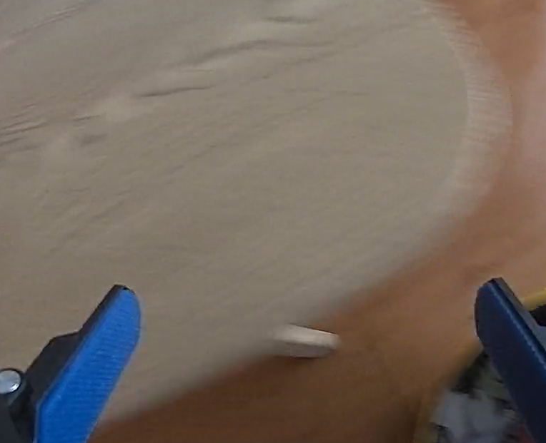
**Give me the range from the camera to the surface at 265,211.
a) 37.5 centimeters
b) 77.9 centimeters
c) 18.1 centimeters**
c

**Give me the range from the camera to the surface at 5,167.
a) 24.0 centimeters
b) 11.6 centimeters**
a

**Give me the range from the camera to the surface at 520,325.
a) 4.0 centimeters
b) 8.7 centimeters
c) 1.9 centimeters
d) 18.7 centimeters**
b

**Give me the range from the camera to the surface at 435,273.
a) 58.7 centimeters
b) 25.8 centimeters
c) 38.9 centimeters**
a

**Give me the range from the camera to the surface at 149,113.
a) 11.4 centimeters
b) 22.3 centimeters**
b

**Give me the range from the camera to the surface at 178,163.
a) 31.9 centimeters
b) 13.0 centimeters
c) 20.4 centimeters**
c

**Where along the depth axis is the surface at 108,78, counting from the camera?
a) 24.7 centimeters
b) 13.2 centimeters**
a

